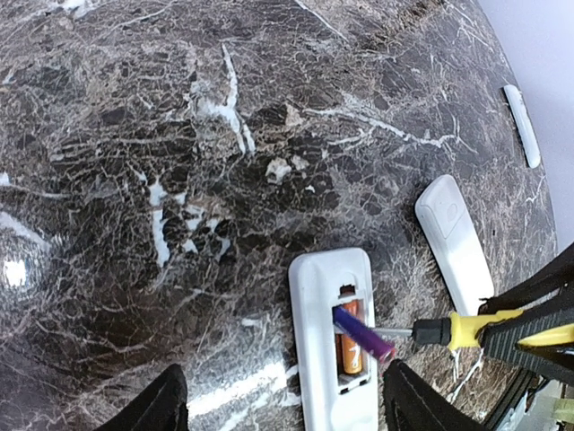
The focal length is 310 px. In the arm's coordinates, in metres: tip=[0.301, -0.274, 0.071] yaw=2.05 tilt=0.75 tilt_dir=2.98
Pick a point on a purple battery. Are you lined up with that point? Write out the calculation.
Purple battery: at (379, 349)
Where the gripper would land, going straight down: (229, 343)
Gap right in the picture ≈ 0.052 m
Gap up in the picture ≈ 0.000 m
Picture right, in the arm's axes = (cos(yaw), sin(yaw)) = (cos(2.05), sin(2.05)) = (-0.461, 0.887)
Picture up, in the arm's axes = (-sin(yaw), cos(yaw)) = (-0.887, -0.461)
Move = gap right × picture right + gap up × picture up = 0.052 × (-0.461, 0.887) + 0.000 × (-0.887, -0.461) = (-0.024, 0.046) m
Goal = tip + move = (0.301, -0.274) + (-0.024, 0.046) = (0.277, -0.228) m
Distance to move = √((-0.024)² + 0.046²) = 0.052 m
Lined up (within 0.02 m)? 0.052 ≥ 0.02, so no
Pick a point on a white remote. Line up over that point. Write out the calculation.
White remote: at (443, 215)
Where the gripper would land, going straight down: (229, 343)
Gap right in the picture ≈ 0.158 m
Gap up in the picture ≈ 0.070 m
Picture right, in the arm's axes = (cos(yaw), sin(yaw)) = (cos(2.05), sin(2.05)) = (-0.461, 0.887)
Picture up, in the arm's axes = (-sin(yaw), cos(yaw)) = (-0.887, -0.461)
Move = gap right × picture right + gap up × picture up = 0.158 × (-0.461, 0.887) + 0.070 × (-0.887, -0.461) = (-0.135, 0.108) m
Goal = tip + move = (0.301, -0.274) + (-0.135, 0.108) = (0.166, -0.166) m
Distance to move = √((-0.135)² + 0.108²) = 0.173 m
Lined up before moving (within 0.02 m)? 0.173 ≥ 0.02, so no
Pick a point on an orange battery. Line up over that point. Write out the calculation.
Orange battery: at (355, 358)
Where the gripper would land, going straight down: (229, 343)
Gap right in the picture ≈ 0.065 m
Gap up in the picture ≈ -0.014 m
Picture right, in the arm's axes = (cos(yaw), sin(yaw)) = (cos(2.05), sin(2.05)) = (-0.461, 0.887)
Picture up, in the arm's axes = (-sin(yaw), cos(yaw)) = (-0.887, -0.461)
Move = gap right × picture right + gap up × picture up = 0.065 × (-0.461, 0.887) + (-0.014) × (-0.887, -0.461) = (-0.018, 0.064) m
Goal = tip + move = (0.301, -0.274) + (-0.018, 0.064) = (0.283, -0.210) m
Distance to move = √((-0.018)² + 0.064²) = 0.066 m
Lined up before moving (within 0.02 m)? 0.066 ≥ 0.02, so no
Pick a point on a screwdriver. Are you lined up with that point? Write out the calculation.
Screwdriver: at (455, 331)
Where the gripper would land, going straight down: (229, 343)
Gap right in the picture ≈ 0.086 m
Gap up in the picture ≈ 0.003 m
Picture right, in the arm's axes = (cos(yaw), sin(yaw)) = (cos(2.05), sin(2.05)) = (-0.461, 0.887)
Picture up, in the arm's axes = (-sin(yaw), cos(yaw)) = (-0.887, -0.461)
Move = gap right × picture right + gap up × picture up = 0.086 × (-0.461, 0.887) + 0.003 × (-0.887, -0.461) = (-0.042, 0.075) m
Goal = tip + move = (0.301, -0.274) + (-0.042, 0.075) = (0.259, -0.199) m
Distance to move = √((-0.042)² + 0.075²) = 0.086 m
Lined up (within 0.02 m)? 0.086 ≥ 0.02, so no
